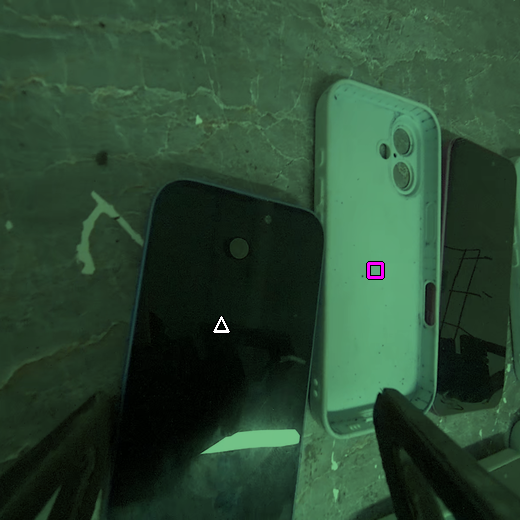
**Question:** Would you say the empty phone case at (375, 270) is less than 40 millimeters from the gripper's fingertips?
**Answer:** no

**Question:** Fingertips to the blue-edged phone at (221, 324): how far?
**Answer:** about 29 millimeters

